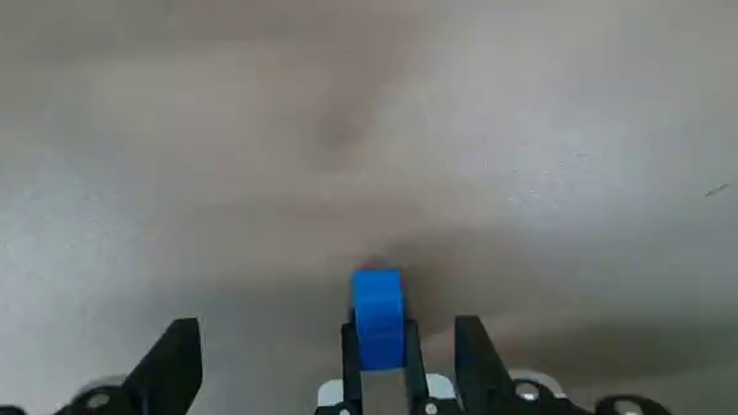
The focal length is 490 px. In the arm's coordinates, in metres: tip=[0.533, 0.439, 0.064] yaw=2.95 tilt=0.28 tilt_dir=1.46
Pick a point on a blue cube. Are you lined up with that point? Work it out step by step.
Blue cube: pixel (380, 304)
Going straight down, the gripper lands at: (335, 230)
Error right in the picture ≈ 0.018 m
Error up in the picture ≈ -0.016 m
Picture right, in the arm's axes = (cos(yaw), sin(yaw)) = (cos(2.95), sin(2.95)) = (-0.982, 0.190)
Picture up, in the arm's axes = (-sin(yaw), cos(yaw)) = (-0.190, -0.982)
Move = error right * picture right + error up * picture up = 0.018 * (-0.982, 0.190) + (-0.016) * (-0.190, -0.982) = (-0.015, 0.019) m
Goal = tip + move = (0.533, 0.439) + (-0.015, 0.019) = (0.518, 0.458) m
Distance to move = sqrt((-0.015)^2 + 0.019^2) = 0.024 m
Lined up (within 0.02 m)? 0.024 >= 0.02, so no
